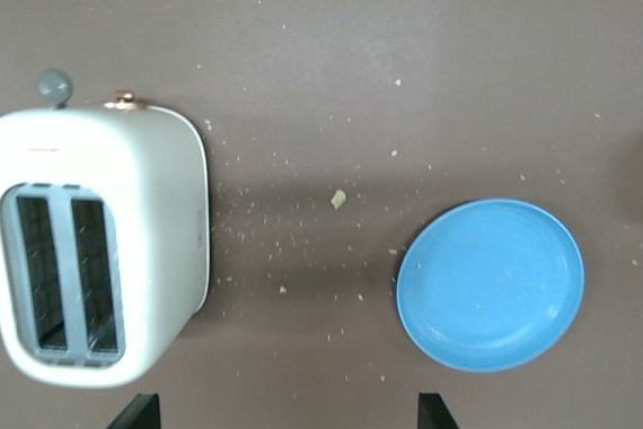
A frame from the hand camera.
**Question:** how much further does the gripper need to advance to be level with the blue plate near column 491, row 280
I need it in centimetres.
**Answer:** 31.8 cm

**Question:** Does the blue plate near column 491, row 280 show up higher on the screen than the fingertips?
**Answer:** yes

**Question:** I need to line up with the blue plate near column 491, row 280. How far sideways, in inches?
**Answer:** 7.9 in to the right

